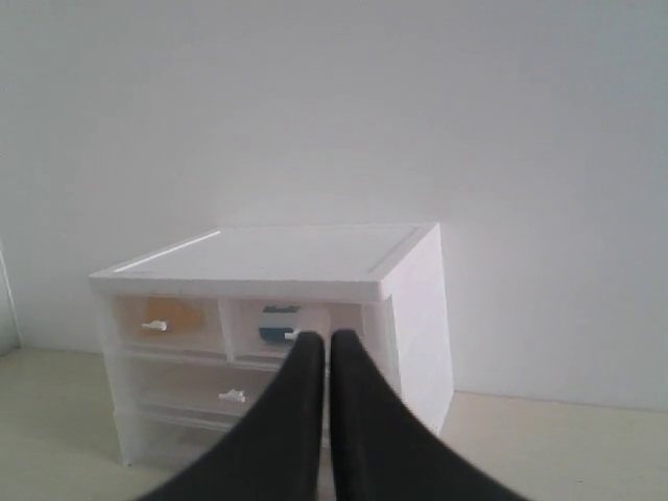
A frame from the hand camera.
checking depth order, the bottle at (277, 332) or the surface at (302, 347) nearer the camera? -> Looks like the surface at (302, 347).
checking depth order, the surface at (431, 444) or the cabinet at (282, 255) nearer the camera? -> Looks like the surface at (431, 444).
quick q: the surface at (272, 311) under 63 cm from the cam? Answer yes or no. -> Yes.
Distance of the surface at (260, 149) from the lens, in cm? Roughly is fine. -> Estimated at 71 cm.
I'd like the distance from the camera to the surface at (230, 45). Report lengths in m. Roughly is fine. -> It's 0.69 m away.
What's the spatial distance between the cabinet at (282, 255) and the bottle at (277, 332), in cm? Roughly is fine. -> 10 cm
